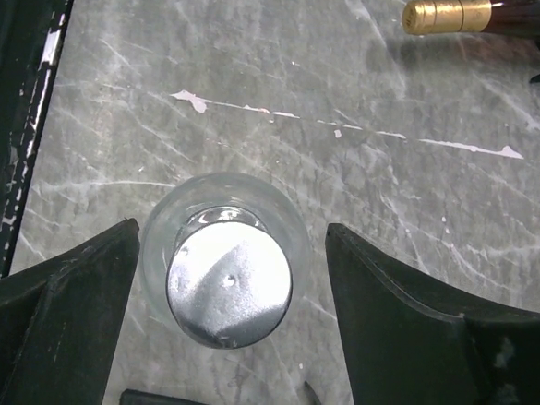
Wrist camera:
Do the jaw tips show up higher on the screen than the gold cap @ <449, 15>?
no

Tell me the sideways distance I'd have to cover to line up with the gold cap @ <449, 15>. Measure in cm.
17.1cm to the right

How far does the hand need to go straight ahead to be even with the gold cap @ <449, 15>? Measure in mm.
about 232mm

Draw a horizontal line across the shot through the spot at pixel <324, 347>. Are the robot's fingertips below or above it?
above

